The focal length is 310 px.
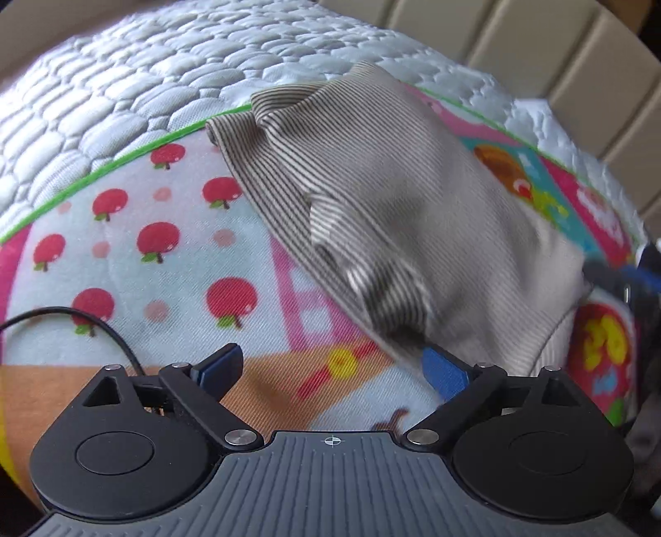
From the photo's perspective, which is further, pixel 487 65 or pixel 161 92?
pixel 487 65

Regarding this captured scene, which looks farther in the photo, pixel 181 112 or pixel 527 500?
pixel 181 112

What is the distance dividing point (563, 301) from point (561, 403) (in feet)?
0.479

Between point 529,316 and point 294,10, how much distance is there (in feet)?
2.253

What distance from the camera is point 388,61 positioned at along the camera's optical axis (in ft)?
1.303

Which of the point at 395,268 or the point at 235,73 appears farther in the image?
the point at 235,73

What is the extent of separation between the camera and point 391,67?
1.271ft

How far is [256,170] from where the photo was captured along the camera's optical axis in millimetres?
201

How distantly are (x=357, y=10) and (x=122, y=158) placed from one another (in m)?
0.614

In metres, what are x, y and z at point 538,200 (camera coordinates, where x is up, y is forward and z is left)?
(0.087, 0.302, -0.246)

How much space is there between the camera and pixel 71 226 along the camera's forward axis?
0.162 m

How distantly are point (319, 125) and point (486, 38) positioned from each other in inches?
20.63

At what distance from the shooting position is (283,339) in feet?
0.564

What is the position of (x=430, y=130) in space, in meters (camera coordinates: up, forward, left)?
(0.114, 0.220, -0.079)

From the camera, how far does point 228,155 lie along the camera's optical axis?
0.200 metres

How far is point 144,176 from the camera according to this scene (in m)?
0.200

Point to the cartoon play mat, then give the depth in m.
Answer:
(123, 256), 0.166 m

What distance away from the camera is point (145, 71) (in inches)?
11.10
